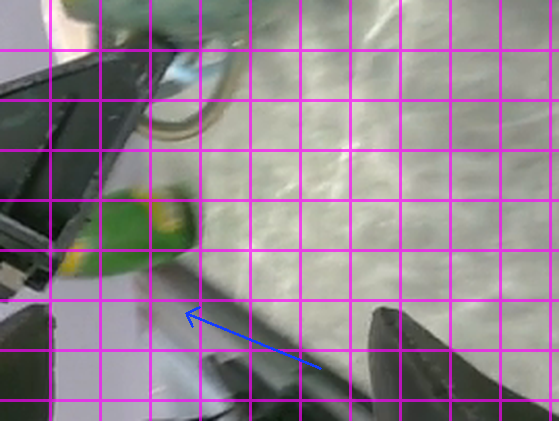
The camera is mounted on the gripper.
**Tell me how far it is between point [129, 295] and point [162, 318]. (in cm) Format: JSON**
{"result_cm": 6.0}

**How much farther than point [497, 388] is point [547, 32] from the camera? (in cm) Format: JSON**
{"result_cm": 23.1}

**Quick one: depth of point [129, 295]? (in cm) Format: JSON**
{"result_cm": 83.3}

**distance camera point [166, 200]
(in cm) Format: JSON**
{"result_cm": 67.3}

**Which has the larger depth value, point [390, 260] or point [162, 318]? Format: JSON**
{"result": "point [162, 318]"}

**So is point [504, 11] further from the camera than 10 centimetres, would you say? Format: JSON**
{"result": true}

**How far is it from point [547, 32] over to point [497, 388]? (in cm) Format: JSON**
{"result_cm": 26.2}

